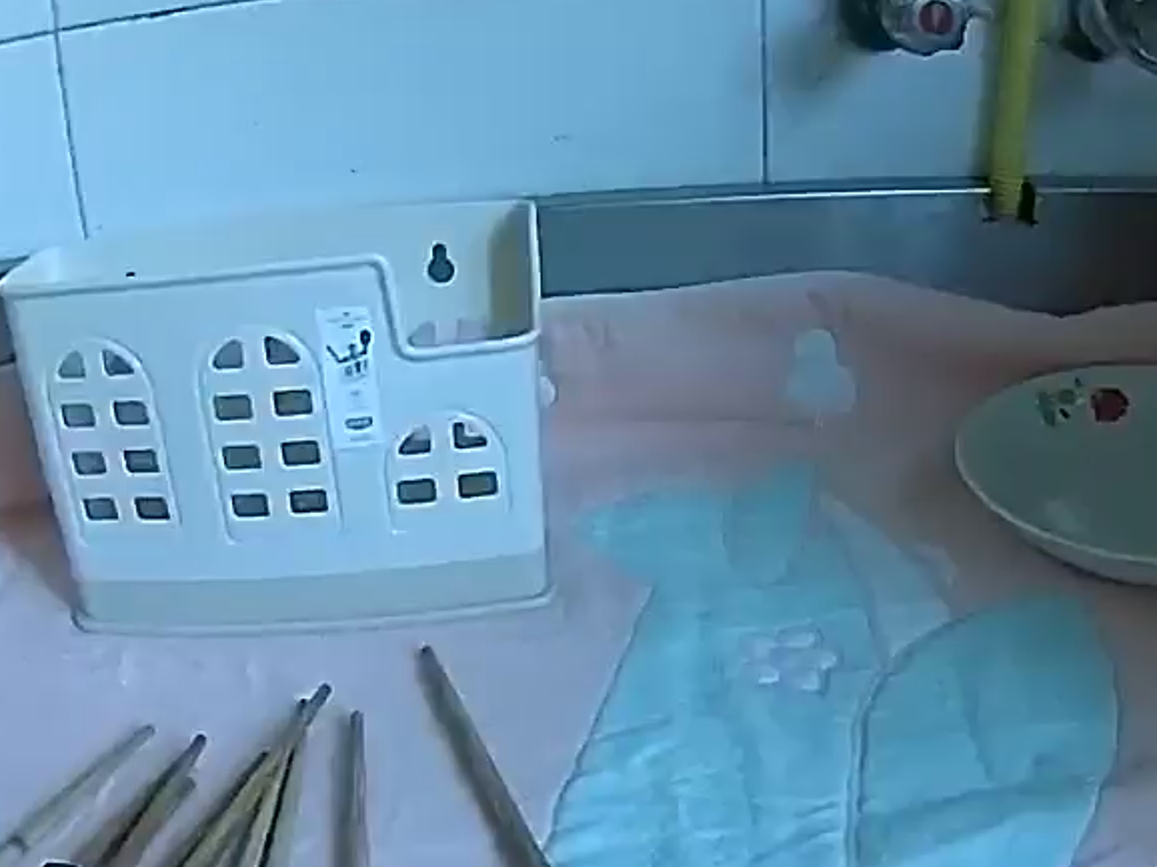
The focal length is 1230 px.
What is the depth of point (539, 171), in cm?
56.4
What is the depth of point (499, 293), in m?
0.46
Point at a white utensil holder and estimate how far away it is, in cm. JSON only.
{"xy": [287, 419], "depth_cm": 41.9}
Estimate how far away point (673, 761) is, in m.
0.38
